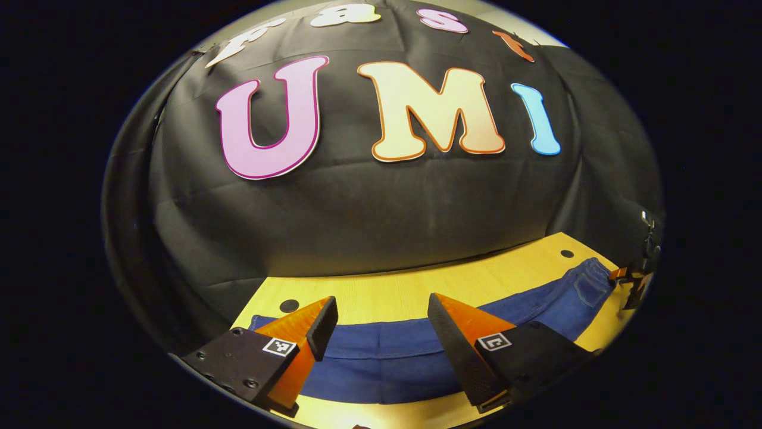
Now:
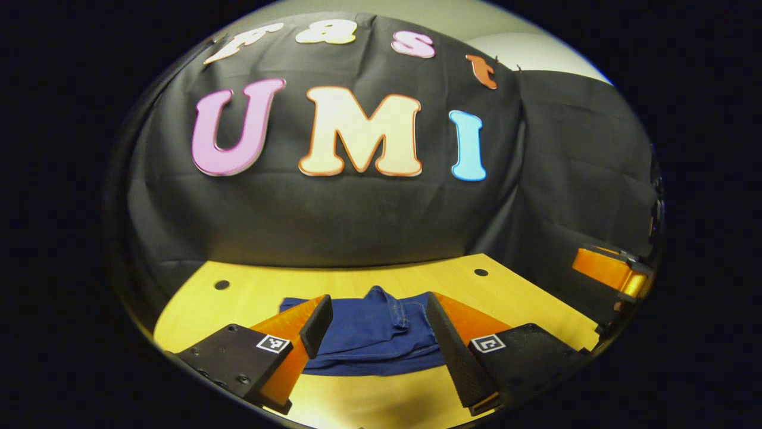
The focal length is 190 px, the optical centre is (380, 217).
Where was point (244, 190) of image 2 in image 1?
[303, 191]
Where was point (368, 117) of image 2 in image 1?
[437, 90]
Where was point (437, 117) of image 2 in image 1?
[502, 90]
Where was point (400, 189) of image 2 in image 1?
[487, 169]
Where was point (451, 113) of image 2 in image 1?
[513, 85]
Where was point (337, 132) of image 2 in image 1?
[408, 109]
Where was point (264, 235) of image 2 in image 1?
[337, 239]
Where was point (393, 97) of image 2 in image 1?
[454, 70]
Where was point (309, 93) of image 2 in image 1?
[361, 69]
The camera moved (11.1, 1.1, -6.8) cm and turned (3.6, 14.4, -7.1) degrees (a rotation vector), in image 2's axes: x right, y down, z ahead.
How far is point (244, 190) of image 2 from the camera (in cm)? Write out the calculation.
In image 1: (303, 191)
Lens distortion: too large to triangulate
Estimated depth ≈ 40.9 cm
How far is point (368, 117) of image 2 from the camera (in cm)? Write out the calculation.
In image 1: (437, 90)
Lens distortion: too large to triangulate
Estimated depth ≈ 44.4 cm
